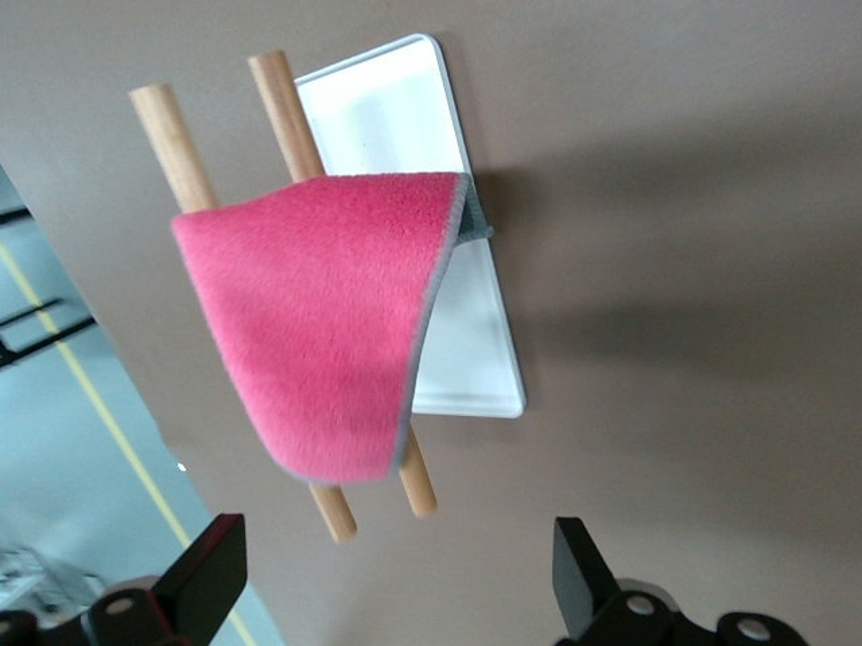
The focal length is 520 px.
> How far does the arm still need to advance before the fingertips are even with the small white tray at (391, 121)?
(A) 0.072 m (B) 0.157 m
B
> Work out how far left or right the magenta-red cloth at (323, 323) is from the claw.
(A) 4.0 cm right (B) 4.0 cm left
B
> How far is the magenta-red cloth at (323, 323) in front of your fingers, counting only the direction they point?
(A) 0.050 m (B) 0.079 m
B
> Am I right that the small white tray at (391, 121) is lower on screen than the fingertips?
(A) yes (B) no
B
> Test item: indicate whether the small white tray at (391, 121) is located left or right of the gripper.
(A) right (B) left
B
